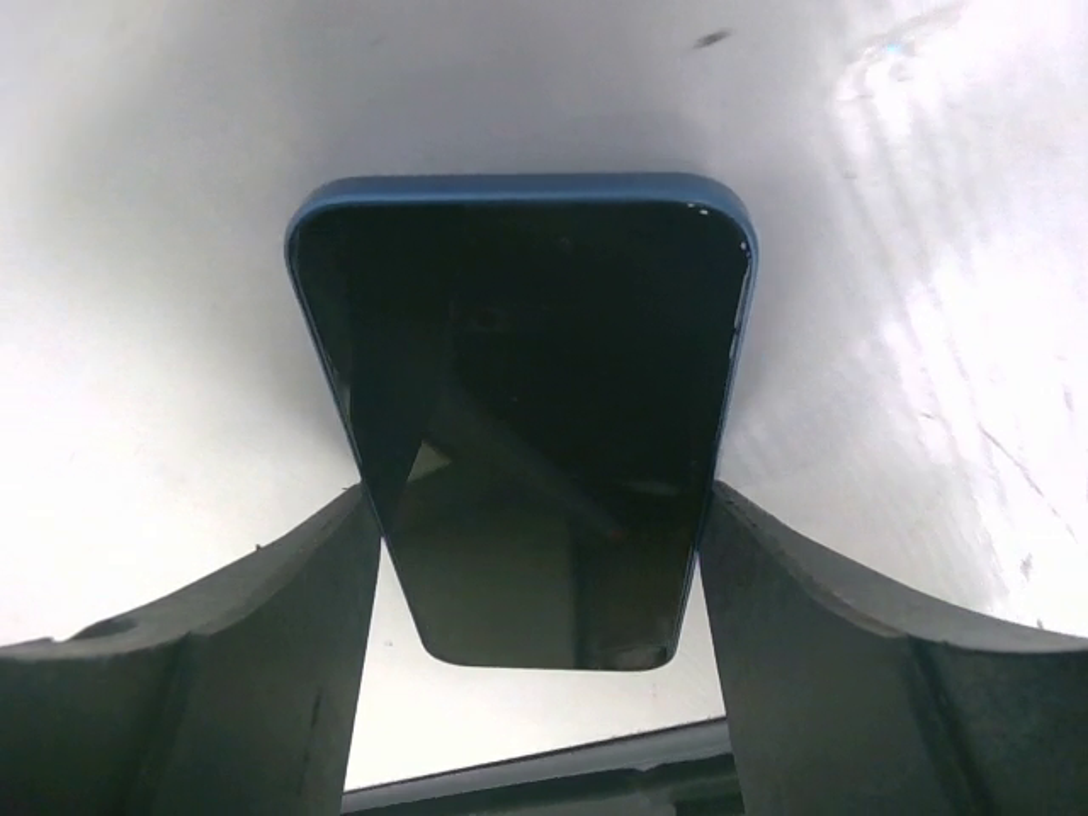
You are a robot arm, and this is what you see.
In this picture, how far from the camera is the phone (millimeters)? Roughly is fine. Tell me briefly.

The z-distance from the camera to the phone is 109 mm.

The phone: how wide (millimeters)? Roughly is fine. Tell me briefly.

Measured across, the phone comes to 70 mm.

